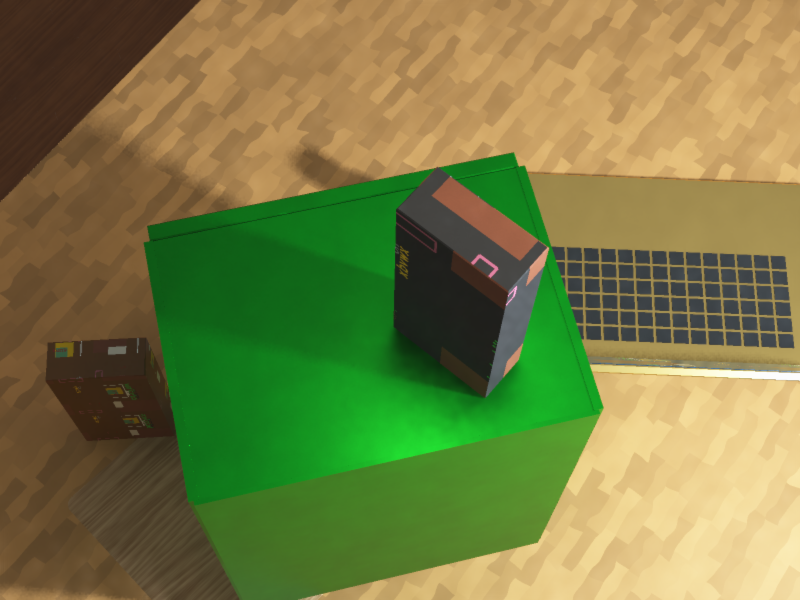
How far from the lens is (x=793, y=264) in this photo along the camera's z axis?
1.382m

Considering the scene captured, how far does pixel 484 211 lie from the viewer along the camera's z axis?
0.759 metres

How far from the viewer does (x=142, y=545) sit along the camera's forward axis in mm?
1253

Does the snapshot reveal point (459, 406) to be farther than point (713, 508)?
No

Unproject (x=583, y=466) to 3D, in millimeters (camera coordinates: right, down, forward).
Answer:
(192, 174, 1294)

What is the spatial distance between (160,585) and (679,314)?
61.9 centimetres

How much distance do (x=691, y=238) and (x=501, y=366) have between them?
591 millimetres

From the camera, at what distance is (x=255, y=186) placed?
1428 mm

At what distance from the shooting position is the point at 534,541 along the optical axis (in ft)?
4.100

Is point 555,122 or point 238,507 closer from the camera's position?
point 238,507

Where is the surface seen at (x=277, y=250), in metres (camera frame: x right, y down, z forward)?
(-0.094, -0.038, 0.952)

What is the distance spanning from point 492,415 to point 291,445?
0.147 meters

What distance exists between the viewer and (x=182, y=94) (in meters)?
1.479

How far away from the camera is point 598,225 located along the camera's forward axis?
4.591 feet

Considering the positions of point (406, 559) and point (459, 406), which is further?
point (406, 559)

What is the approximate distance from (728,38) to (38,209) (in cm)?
85.4

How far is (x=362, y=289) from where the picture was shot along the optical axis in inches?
36.97
